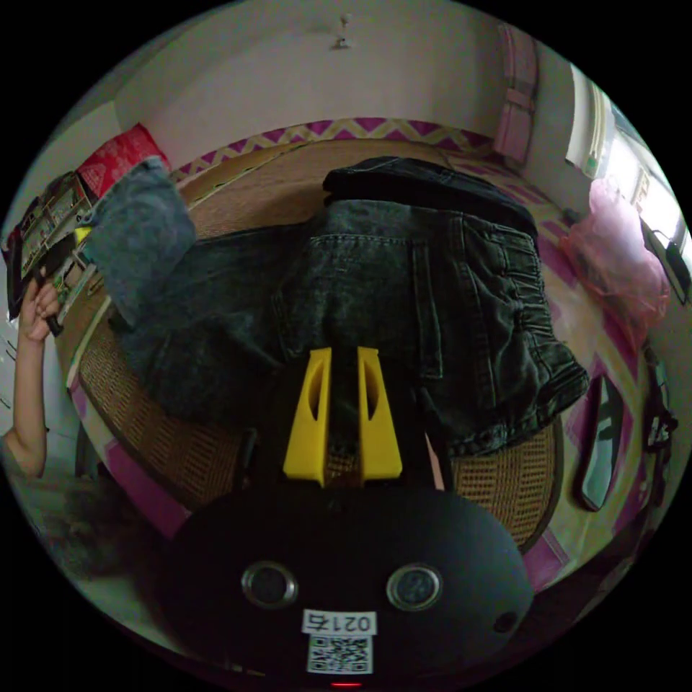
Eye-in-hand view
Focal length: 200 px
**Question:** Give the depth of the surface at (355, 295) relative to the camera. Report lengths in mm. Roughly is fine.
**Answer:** 191 mm

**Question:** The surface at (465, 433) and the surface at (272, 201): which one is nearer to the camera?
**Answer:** the surface at (465, 433)

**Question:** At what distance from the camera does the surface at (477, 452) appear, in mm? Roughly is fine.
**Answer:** 135 mm

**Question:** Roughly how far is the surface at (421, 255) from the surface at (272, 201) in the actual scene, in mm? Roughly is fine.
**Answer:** 511 mm

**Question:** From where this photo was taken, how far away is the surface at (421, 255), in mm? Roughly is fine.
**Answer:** 197 mm

